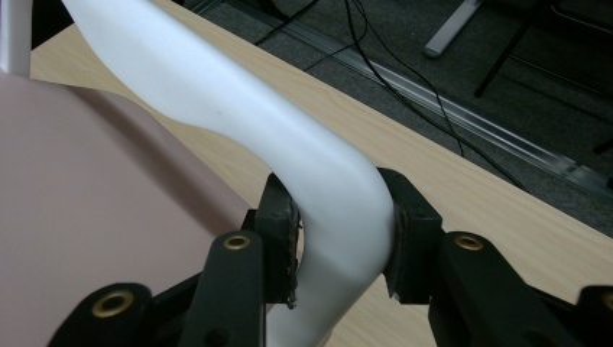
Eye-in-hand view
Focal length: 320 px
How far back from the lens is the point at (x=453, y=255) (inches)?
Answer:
2.6in.
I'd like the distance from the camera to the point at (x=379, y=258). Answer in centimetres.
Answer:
8.1cm.
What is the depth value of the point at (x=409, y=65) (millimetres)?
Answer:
1265mm.
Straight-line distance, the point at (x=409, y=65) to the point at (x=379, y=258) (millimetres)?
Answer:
1330mm.
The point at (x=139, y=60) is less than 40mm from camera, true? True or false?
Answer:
False.
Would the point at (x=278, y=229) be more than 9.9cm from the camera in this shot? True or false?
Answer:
False.
